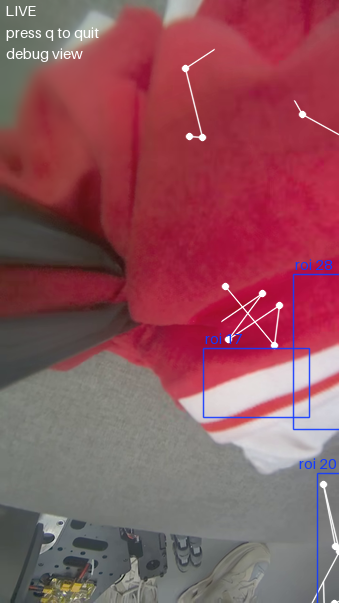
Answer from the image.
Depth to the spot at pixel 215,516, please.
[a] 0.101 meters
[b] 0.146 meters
b

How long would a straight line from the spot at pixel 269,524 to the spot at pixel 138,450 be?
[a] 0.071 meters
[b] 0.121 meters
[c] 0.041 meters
b

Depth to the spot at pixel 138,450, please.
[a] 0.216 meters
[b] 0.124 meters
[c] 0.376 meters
b

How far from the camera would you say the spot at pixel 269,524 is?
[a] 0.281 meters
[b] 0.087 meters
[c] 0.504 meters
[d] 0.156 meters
d

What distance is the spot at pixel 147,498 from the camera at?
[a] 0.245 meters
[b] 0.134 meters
b

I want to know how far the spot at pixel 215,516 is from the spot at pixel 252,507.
0.026 meters

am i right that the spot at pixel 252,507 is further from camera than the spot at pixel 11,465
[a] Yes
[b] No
a

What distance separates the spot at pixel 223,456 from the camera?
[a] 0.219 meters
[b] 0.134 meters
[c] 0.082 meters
b

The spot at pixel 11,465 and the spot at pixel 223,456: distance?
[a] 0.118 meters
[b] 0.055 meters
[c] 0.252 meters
a

